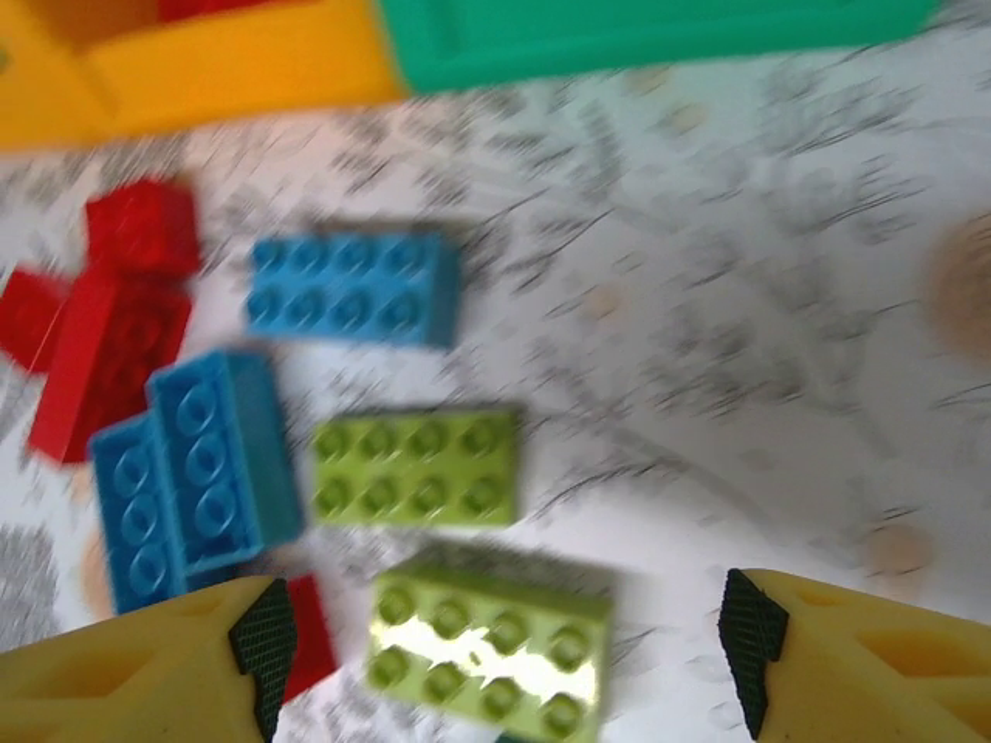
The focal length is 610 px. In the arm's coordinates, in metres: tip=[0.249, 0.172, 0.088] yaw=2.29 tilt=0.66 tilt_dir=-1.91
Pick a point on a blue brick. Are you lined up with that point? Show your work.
Blue brick: pixel (356, 287)
Spot straight below the gripper: (605, 534)
Gap right in the image ≈ -0.065 m
Gap up in the image ≈ 0.070 m
Image right, in the arm's axes = (cos(yaw), sin(yaw)) = (cos(2.29), sin(2.29)) = (-0.659, 0.752)
Image up, in the arm's axes = (-sin(yaw), cos(yaw)) = (-0.752, -0.659)
Move = gap right × image right + gap up × image up = -0.065 × (-0.659, 0.752) + 0.070 × (-0.752, -0.659) = (-0.010, -0.095) m
New position = tip + move = (0.249, 0.172) + (-0.010, -0.095) = (0.239, 0.077) m
Distance to move = √((-0.010)² + (-0.095)²) = 0.096 m
Lined up (within 0.02 m)? 0.096 ≥ 0.02, so no
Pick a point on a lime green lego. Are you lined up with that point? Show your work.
Lime green lego: pixel (425, 468)
Spot straight below the gripper: (605, 534)
Gap right in the image ≈ -0.049 m
Gap up in the image ≈ 0.019 m
Image right, in the arm's axes = (cos(yaw), sin(yaw)) = (cos(2.29), sin(2.29)) = (-0.659, 0.752)
Image up, in the arm's axes = (-sin(yaw), cos(yaw)) = (-0.752, -0.659)
Move = gap right × image right + gap up × image up = -0.049 × (-0.659, 0.752) + 0.019 × (-0.752, -0.659) = (0.018, -0.049) m
New position = tip + move = (0.249, 0.172) + (0.018, -0.049) = (0.267, 0.123) m
Distance to move = √(0.018² + (-0.049)²) = 0.052 m
Lined up (within 0.02 m)? 0.052 ≥ 0.02, so no
